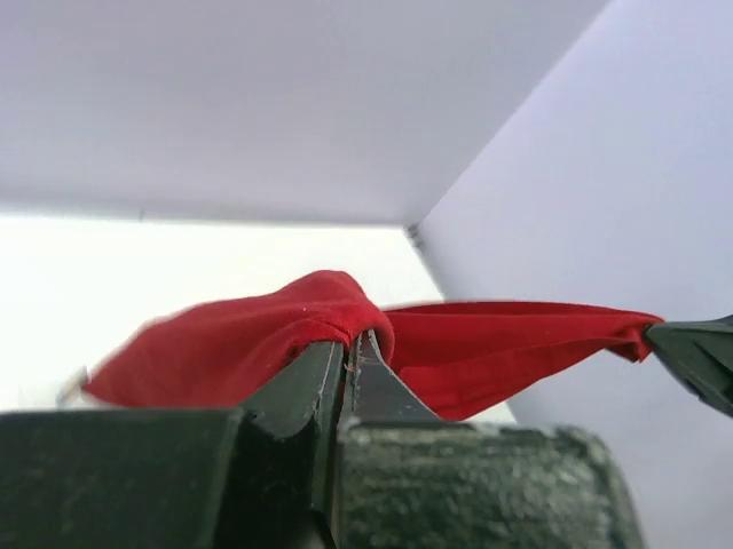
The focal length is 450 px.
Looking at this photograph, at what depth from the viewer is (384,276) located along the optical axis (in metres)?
0.945

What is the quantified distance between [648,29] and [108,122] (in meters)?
0.869

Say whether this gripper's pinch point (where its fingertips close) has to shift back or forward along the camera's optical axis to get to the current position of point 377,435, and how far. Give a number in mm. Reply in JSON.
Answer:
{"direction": "back", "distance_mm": 117}

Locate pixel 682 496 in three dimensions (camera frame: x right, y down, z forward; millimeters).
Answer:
(527, 361, 738)

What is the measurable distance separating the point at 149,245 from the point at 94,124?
18.5 centimetres

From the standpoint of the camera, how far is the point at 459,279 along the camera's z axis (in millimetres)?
1092

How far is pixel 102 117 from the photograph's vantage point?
0.615 m

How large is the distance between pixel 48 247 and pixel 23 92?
199mm

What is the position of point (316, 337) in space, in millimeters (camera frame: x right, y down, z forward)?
(-13, 16, 123)

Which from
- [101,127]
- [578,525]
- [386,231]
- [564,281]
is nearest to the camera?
[578,525]

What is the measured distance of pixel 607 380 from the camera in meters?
0.825

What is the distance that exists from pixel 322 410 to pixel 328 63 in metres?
0.692

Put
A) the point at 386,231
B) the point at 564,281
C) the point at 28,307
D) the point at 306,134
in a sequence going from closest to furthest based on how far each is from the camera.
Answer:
the point at 28,307, the point at 306,134, the point at 564,281, the point at 386,231

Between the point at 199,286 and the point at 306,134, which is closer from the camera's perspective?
the point at 199,286

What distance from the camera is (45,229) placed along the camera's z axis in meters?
0.625

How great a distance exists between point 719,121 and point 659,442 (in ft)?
1.728

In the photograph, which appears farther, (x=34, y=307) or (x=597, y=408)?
(x=597, y=408)

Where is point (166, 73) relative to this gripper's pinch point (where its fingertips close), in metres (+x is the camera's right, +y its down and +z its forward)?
(-0.259, -0.292, 0.446)

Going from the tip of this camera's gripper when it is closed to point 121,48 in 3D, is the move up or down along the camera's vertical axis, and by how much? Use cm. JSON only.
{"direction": "up", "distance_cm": 30.2}

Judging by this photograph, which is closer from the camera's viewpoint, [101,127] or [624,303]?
[101,127]

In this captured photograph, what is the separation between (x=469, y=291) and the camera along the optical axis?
107.1cm

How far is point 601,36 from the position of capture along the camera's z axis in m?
0.808

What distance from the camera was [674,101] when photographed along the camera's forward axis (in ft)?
2.377

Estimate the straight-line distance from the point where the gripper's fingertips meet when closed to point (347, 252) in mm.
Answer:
782

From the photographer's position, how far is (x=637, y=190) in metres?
0.775

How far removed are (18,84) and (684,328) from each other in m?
0.746

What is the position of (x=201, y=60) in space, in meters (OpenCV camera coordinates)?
(-0.218, -0.294, 0.597)
